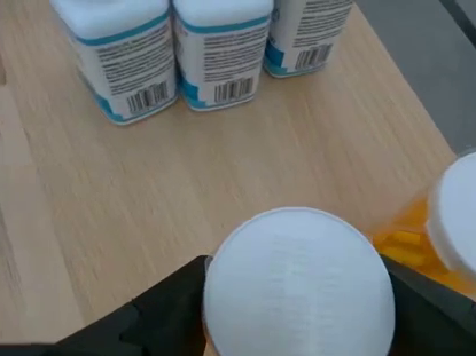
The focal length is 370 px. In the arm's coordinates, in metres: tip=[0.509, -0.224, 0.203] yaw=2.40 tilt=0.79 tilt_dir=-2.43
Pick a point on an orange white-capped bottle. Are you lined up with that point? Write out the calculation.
Orange white-capped bottle: at (299, 305)
Spot straight below the gripper: (293, 272)
Error right in the image ~ -0.003 m
Error up in the image ~ -0.013 m
Image right, in the arm's axes = (cos(yaw), sin(yaw)) = (cos(2.40), sin(2.40)) = (-0.737, 0.675)
Image up, in the arm's axes = (-sin(yaw), cos(yaw)) = (-0.675, -0.737)
Move = error right * image right + error up * image up = -0.003 * (-0.737, 0.675) + (-0.013) * (-0.675, -0.737) = (0.011, 0.008) m
New position = tip + move = (0.509, -0.224) + (0.011, 0.008) = (0.520, -0.216) m
Distance to move = sqrt(0.011**2 + 0.008**2) = 0.014 m
Lined up (within 0.02 m)? 0.014 < 0.02, so yes
